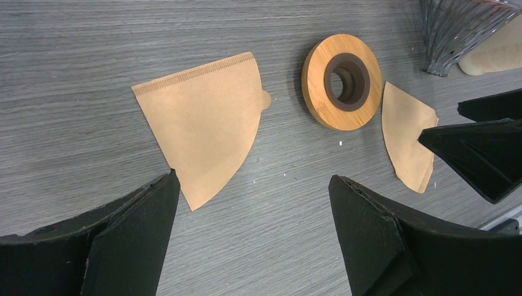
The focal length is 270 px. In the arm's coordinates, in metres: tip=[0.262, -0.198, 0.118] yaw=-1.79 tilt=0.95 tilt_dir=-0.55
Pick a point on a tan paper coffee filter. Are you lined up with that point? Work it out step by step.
Tan paper coffee filter: pixel (204, 103)
Where the gripper would land if lowered straight down: (209, 169)
Error right in the image ~ -0.005 m
Error up in the image ~ 0.060 m
Image right, in the arm's axes = (cos(yaw), sin(yaw)) = (cos(-1.79), sin(-1.79)) = (-0.217, -0.976)
Image up, in the arm's axes = (-sin(yaw), cos(yaw)) = (0.976, -0.217)
Move = error right * image right + error up * image up = -0.005 * (-0.217, -0.976) + 0.060 * (0.976, -0.217) = (0.060, -0.008) m
Goal = tip + move = (0.262, -0.198) + (0.060, -0.008) = (0.322, -0.206) m
Distance to move = sqrt(0.060**2 + (-0.008)**2) = 0.061 m
Lined up (within 0.02 m)? 0.061 >= 0.02, so no
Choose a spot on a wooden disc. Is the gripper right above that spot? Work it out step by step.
Wooden disc: pixel (341, 55)
Where the gripper would land if lowered straight down: (209, 169)
Error right in the image ~ 0.130 m
Error up in the image ~ 0.115 m
Image right, in the arm's axes = (cos(yaw), sin(yaw)) = (cos(-1.79), sin(-1.79)) = (-0.217, -0.976)
Image up, in the arm's axes = (-sin(yaw), cos(yaw)) = (0.976, -0.217)
Move = error right * image right + error up * image up = 0.130 * (-0.217, -0.976) + 0.115 * (0.976, -0.217) = (0.084, -0.152) m
Goal = tip + move = (0.262, -0.198) + (0.084, -0.152) = (0.346, -0.350) m
Distance to move = sqrt(0.084**2 + (-0.152)**2) = 0.174 m
Lined up (within 0.02 m)? 0.174 >= 0.02, so no
